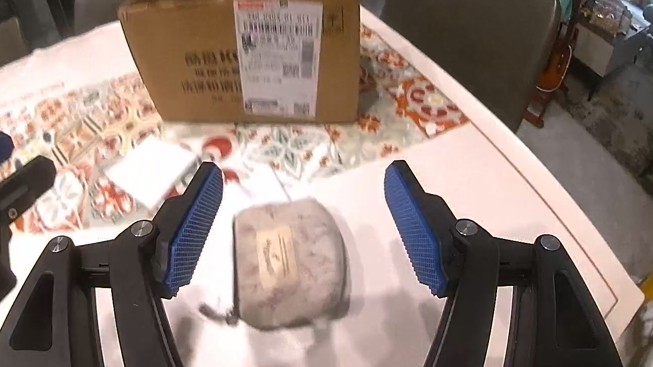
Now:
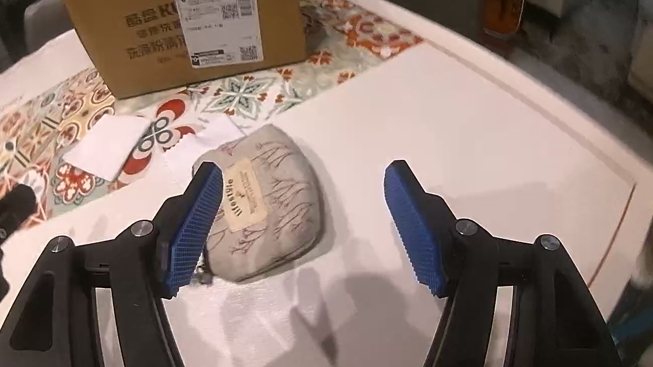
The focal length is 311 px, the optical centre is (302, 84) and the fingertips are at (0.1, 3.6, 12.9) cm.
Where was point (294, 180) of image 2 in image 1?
[327, 257]
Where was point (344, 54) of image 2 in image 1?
[392, 123]
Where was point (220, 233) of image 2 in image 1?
[251, 286]
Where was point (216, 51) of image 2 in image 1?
[270, 102]
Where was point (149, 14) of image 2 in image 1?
[209, 57]
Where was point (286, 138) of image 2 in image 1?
[325, 213]
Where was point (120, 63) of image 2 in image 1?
[173, 94]
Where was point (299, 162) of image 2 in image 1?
[334, 242]
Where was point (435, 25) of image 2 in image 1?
[482, 107]
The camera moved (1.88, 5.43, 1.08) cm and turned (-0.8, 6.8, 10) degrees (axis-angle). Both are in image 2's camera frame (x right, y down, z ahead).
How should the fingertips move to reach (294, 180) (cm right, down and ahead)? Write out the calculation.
Same point in image 1: (327, 257)
Lens distortion: too large to triangulate
Estimated depth ≈ 17.6 cm
Right of the camera ≈ -0.5 cm
Down from the camera ≈ 5.6 cm
From the fingertips = (right, down, depth) − fingertips = (-0.5, 5.6, 17.6) − (0.1, 3.6, 12.9) = (-0.6, 2.0, 4.7) cm
Between the fingers? no
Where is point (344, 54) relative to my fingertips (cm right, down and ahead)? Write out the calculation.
Same point in image 1: (392, 123)
Lens distortion: small
With the camera's turn undone = (392, 123) rotated by (0.8, -6.8, -10) degrees = (358, 105)
Parallax in y = 105 − 54 = 51 px
Pixels from centre = 105 − 84 = 21 px
Depth = (focal length × move down − pixels from centre × move ahead) ÷ parallax = (311 × 5.43 − 21 × 1.08) ÷ 51 = (1688.73 − 22.68) ÷ 51 = 1666.05 ÷ 51 = 32.7 cm
Right of the camera = (x − centre x) × depth ÷ focal length = (344 − 302) × 32.7 ÷ 311 = 4.4 cm
Down from the camera = (y − centre y) × depth ÷ focal length = (54 − 84) × 32.7 ÷ 311 = -3.2 cm
From the fingertips = (right, down, depth) − fingertips = (4.4, -3.2, 32.7) − (0.1, 3.6, 12.9) = (4.3, -6.8, 19.8) cm
Between the fingers? no
